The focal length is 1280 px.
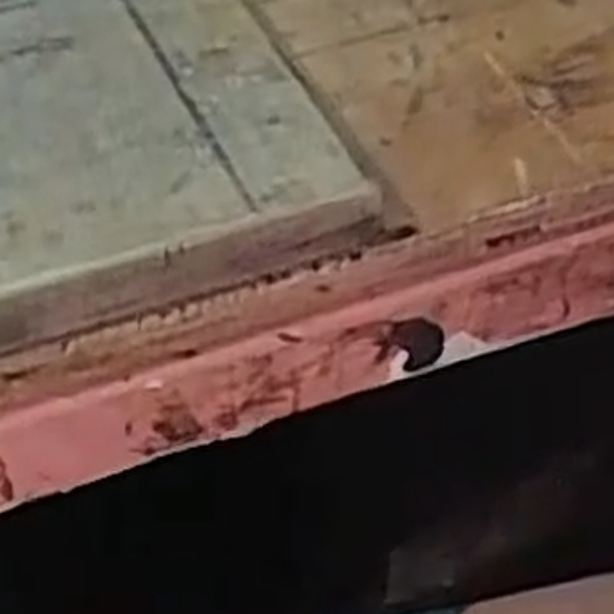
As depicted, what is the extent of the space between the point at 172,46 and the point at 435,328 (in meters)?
0.12

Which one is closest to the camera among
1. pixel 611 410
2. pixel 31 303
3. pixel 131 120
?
pixel 31 303

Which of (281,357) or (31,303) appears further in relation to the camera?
(281,357)

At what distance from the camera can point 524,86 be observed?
1.404 ft

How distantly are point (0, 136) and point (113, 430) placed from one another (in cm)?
9.0

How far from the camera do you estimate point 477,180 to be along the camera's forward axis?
0.39m

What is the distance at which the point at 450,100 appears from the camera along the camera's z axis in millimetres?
420

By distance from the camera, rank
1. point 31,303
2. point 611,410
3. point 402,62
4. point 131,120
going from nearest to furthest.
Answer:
point 31,303
point 131,120
point 402,62
point 611,410

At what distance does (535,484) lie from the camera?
97.4 cm

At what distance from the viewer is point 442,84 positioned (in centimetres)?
42.6

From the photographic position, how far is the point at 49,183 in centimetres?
34.8

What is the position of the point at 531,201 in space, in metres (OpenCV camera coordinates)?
(0.067, -0.031, 0.388)

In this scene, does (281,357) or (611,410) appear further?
(611,410)

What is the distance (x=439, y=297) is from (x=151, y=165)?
0.10 m

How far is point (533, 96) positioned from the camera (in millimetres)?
425

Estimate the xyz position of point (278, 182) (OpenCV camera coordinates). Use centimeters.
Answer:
(-0.8, -3.5, 35.4)

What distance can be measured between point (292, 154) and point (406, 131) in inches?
2.28

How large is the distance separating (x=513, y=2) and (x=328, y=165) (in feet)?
0.47

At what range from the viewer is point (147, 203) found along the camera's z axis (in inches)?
13.63

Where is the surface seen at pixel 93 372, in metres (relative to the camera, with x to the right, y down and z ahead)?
(-0.059, 0.018, 0.350)

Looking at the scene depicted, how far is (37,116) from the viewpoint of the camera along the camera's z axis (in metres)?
0.37

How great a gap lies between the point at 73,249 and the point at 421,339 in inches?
4.80

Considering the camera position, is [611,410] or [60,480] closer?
[60,480]
